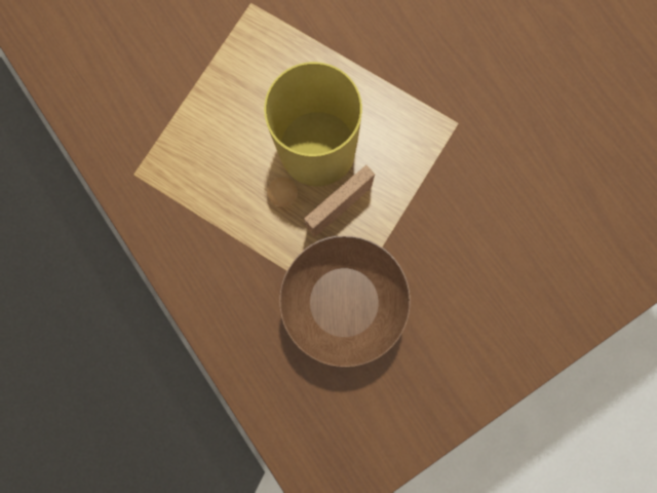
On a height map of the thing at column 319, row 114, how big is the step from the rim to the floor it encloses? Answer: 14.2 cm
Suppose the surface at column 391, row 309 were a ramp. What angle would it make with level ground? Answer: 57°
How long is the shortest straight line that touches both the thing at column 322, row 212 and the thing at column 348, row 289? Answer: 1.8 cm
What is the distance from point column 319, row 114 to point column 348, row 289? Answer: 24.1 cm
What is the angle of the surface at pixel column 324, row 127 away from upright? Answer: 90°
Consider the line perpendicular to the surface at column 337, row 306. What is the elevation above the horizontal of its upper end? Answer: 90°
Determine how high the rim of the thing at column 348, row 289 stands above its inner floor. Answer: 7.3 cm
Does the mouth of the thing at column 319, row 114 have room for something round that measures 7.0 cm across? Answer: yes
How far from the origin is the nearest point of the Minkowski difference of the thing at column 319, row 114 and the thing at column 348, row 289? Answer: 8.0 cm
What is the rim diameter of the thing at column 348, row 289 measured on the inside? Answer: 15.3 cm
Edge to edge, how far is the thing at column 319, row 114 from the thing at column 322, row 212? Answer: 1.9 cm
